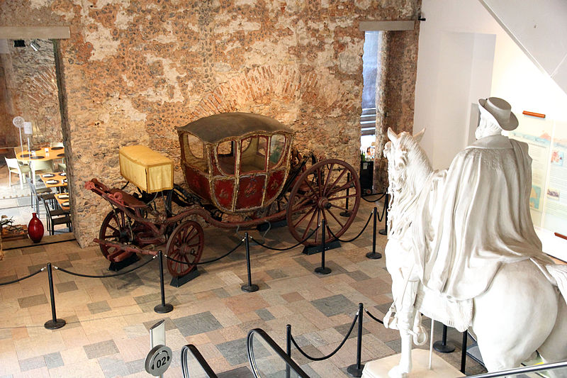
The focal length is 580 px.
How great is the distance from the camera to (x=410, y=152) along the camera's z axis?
14.5 feet

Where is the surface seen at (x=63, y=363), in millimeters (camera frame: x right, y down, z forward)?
(-2094, 1659, 5551)

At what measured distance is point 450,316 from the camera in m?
4.39

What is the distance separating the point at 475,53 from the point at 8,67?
24.8 feet

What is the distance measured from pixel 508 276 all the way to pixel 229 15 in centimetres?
585

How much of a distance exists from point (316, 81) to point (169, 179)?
340 cm

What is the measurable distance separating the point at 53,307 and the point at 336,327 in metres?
3.01

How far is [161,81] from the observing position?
8148 mm

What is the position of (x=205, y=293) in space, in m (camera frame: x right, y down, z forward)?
(-0.93, 1.24, 6.96)

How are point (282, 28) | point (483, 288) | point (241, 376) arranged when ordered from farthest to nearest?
point (282, 28), point (241, 376), point (483, 288)

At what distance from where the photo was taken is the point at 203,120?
7668mm

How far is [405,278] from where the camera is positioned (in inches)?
178

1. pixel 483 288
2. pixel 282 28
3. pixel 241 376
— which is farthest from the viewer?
pixel 282 28

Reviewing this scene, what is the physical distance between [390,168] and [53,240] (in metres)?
5.91

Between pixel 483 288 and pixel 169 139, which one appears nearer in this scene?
pixel 483 288

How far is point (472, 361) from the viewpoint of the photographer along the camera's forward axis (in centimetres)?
563

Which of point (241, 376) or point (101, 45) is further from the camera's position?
point (101, 45)

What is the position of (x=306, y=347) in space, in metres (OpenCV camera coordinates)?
(0.23, 1.58, 5.82)

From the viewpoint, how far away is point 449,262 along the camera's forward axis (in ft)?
14.0

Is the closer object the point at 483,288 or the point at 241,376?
the point at 483,288

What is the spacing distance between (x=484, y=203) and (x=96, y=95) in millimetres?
5546

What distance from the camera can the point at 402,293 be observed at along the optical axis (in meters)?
4.57

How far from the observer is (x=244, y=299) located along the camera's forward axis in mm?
6797
